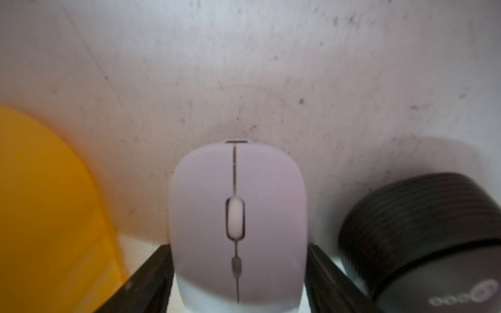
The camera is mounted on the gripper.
**How far off is the white mouse from whoever took this picture?**
Roughly 7.0 centimeters.

**what in-plane offset gets the end effector aligned with the white mouse in the wrist cam view**
Left: 0.2 centimeters; up: 3.6 centimeters.

